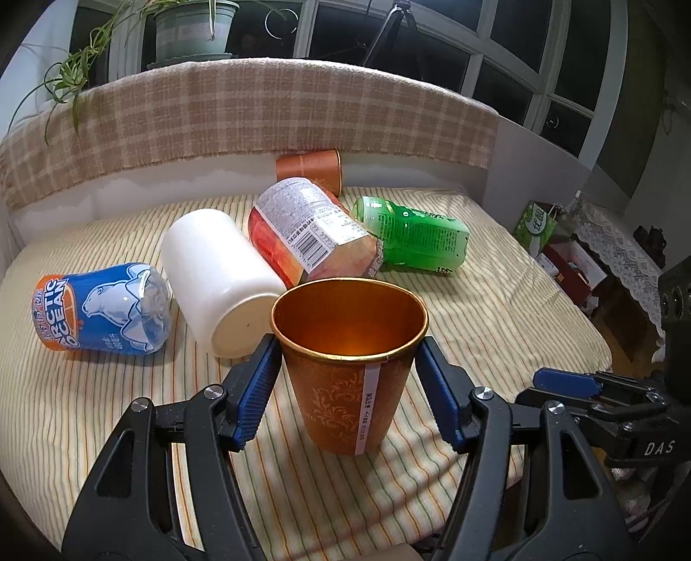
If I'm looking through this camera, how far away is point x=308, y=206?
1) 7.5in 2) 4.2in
1
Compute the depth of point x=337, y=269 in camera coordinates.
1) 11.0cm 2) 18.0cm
2
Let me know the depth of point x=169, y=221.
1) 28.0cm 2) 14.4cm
1
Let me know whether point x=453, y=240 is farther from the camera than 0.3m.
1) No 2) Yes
1
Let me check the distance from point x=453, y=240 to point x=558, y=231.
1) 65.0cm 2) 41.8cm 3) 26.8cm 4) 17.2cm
1
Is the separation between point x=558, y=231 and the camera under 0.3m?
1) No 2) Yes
1
